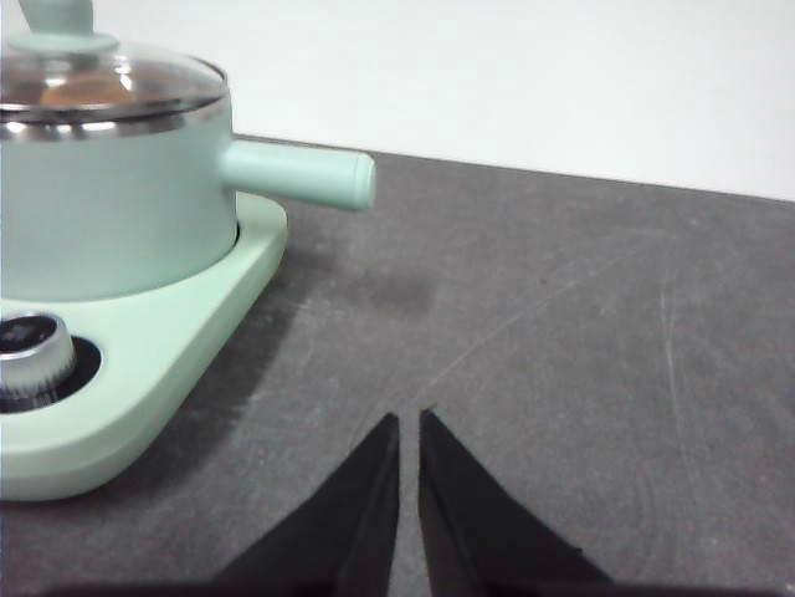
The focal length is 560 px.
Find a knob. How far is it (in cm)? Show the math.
Position in the image: (37, 348)
Edges: (37, 312), (37, 393)
Apparent size = 393 - 312 = 81 px
Real size: about 3.4 cm
Depth = focal length * real size / apparent size = 560 * 3.4 / 81 = 23.5 cm
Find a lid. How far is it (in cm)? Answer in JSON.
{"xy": [65, 74], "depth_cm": 25.2}
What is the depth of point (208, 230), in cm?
30.8
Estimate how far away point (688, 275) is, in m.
0.488
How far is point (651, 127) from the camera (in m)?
0.663
